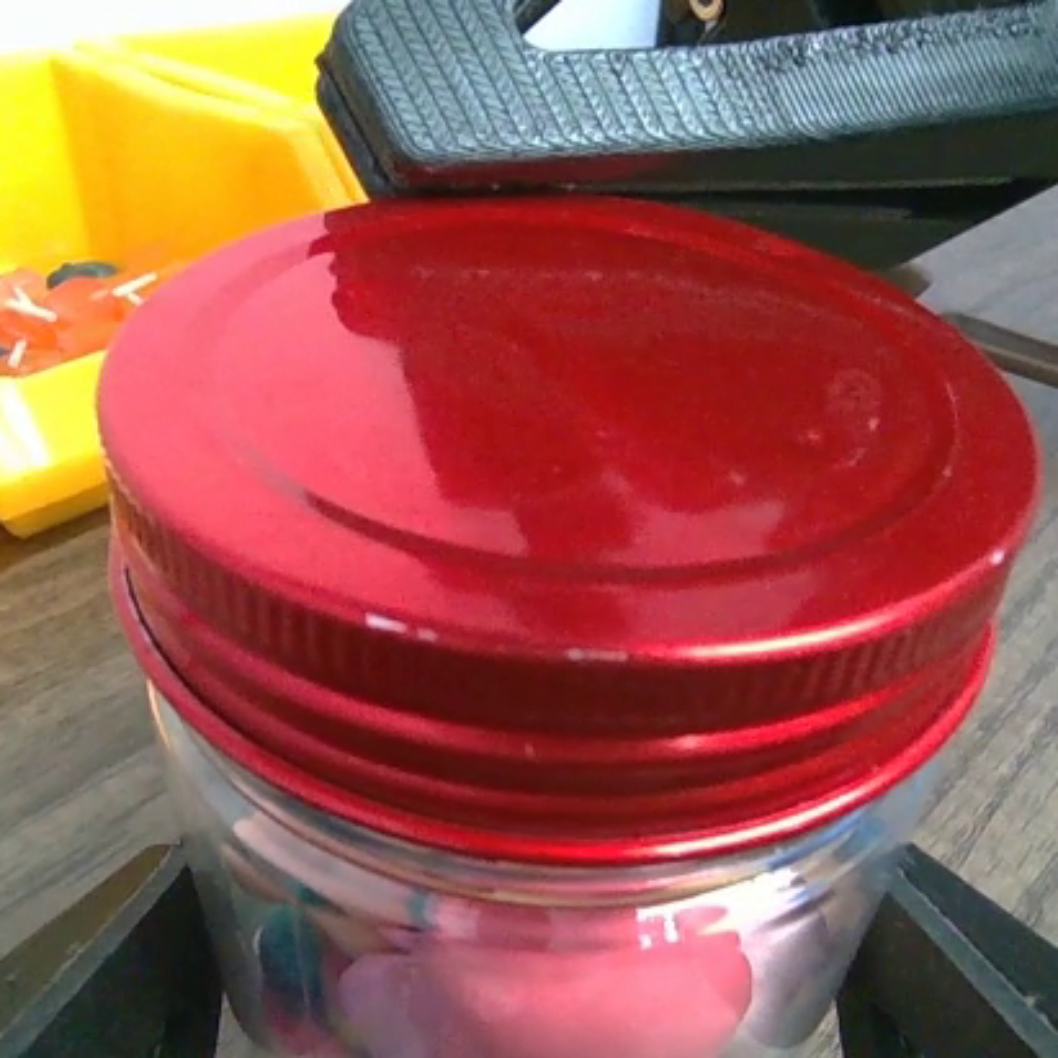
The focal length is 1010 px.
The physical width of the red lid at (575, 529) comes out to 5.1 centimeters.
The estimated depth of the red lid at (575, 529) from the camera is 5.4 centimeters.
